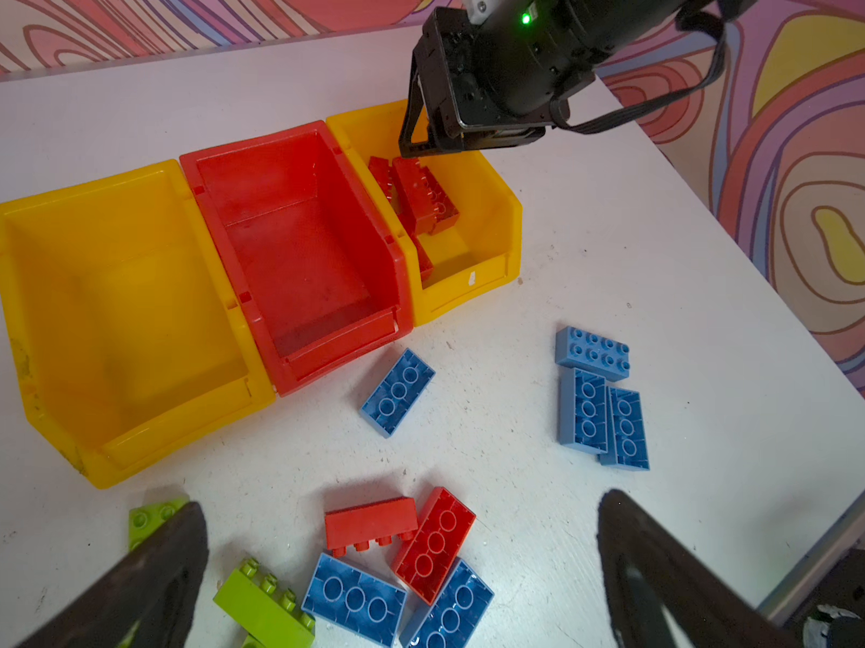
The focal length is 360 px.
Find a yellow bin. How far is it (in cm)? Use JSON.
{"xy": [139, 368], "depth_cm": 28.6}
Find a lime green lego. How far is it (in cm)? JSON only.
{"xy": [280, 626], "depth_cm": 22.1}
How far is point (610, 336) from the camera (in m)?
0.38
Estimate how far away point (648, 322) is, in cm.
39.4
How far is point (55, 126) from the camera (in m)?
0.36
